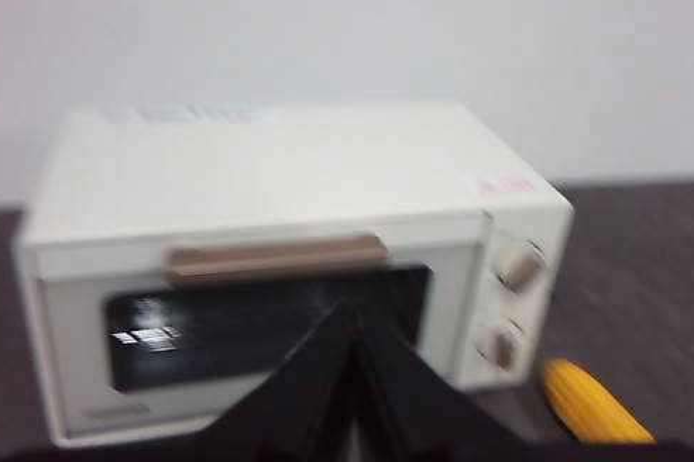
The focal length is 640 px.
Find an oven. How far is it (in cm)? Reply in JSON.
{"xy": [271, 220], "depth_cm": 39.9}
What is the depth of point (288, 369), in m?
0.099
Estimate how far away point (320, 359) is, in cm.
10.2
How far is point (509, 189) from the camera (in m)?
0.452
